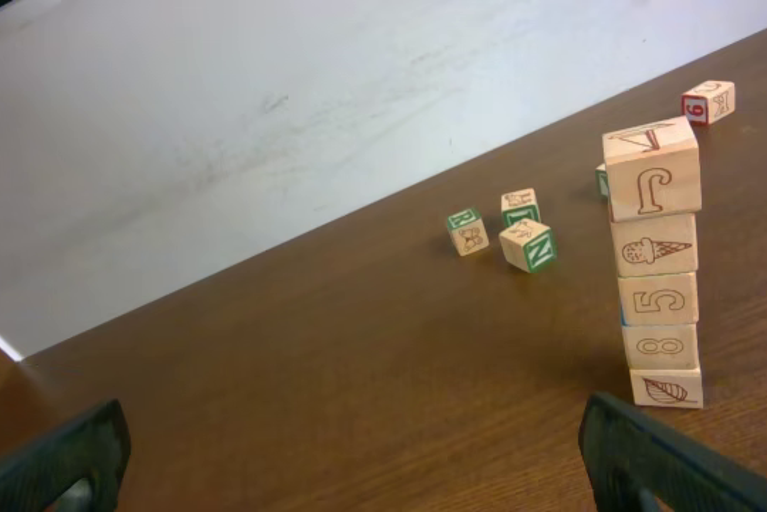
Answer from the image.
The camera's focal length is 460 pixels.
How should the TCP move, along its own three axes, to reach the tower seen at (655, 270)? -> 13.2cm to the right, 2.2cm down and 10.9cm forward.
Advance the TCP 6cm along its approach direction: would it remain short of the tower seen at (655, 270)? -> Yep.
